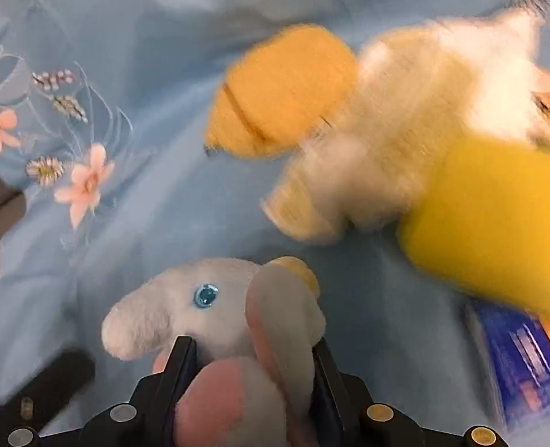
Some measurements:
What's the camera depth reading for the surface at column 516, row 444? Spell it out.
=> Ten centimetres
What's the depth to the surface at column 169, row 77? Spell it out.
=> Thirty-two centimetres
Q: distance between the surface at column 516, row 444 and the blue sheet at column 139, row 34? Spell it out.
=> Thirty-nine centimetres
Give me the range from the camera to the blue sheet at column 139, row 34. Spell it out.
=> Twenty-eight centimetres
